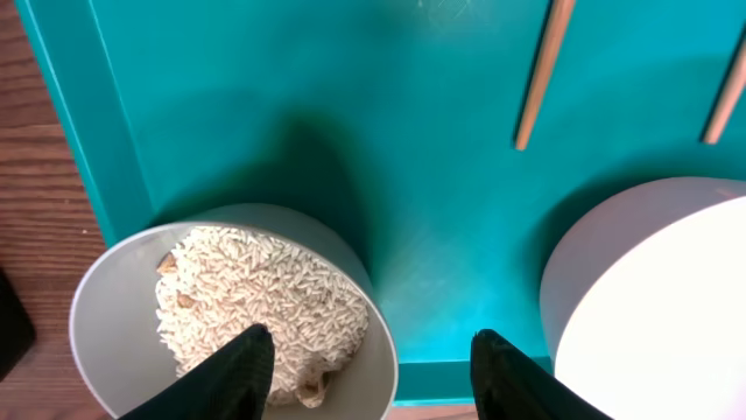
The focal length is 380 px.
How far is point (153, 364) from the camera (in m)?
0.173
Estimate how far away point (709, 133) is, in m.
0.146
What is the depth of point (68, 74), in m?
0.137
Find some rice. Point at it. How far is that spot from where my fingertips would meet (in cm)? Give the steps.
Where the fingertips would meet: at (370, 345), depth ≈ 9.5 cm
Rice: at (241, 280), depth ≈ 16.9 cm
Forward = object depth - fingertip depth = 16.9 - 9.5 = 7.4 cm
Right of the fingertips ≈ -5.8 cm
Down from the fingertips ≈ -0.3 cm
Straight-line distance = √(forward² + right² + down²) = √(7.4² + (-5.8)² + (-0.3)²) = 9.4 cm
